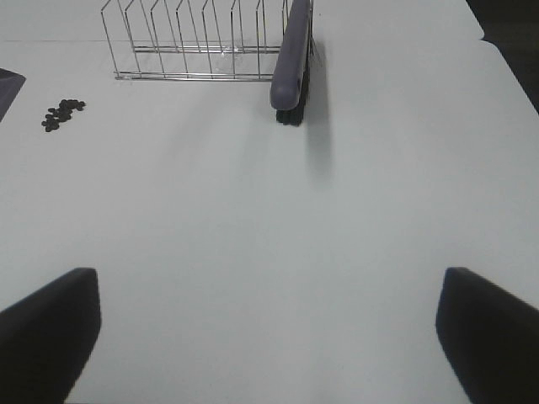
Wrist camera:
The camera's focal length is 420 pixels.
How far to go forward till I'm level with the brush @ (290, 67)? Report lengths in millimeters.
336 mm forward.
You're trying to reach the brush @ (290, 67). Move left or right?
Should be right.
